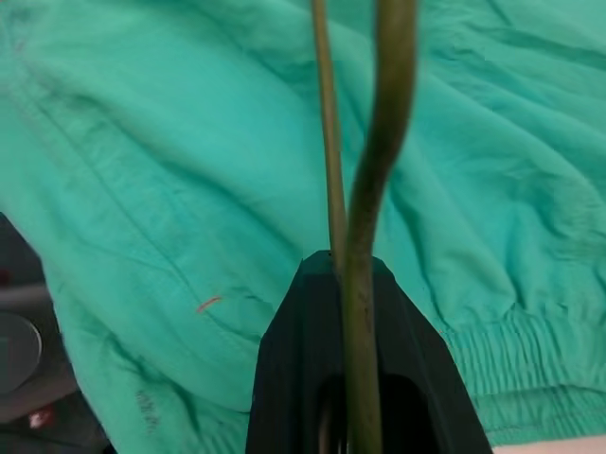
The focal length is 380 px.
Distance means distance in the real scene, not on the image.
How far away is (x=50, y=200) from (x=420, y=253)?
5.37 inches

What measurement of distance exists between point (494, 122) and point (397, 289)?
0.337 ft

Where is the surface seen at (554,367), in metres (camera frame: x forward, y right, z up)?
(0.122, 0.085, -0.047)

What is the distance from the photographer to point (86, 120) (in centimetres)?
13.8

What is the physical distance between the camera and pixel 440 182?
0.134m

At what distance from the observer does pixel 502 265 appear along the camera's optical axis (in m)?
0.132

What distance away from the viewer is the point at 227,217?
0.133 meters

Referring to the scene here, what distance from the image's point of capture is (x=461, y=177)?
139 millimetres

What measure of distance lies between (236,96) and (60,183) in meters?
0.073

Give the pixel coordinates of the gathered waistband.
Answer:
[516, 363]

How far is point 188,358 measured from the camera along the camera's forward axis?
0.414 ft

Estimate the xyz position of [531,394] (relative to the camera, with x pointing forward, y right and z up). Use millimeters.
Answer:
(127, 80, -58)

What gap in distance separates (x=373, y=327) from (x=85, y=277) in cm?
11.2

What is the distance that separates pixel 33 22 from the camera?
0.465ft

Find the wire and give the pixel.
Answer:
[331,142]

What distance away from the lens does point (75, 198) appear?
0.137 m
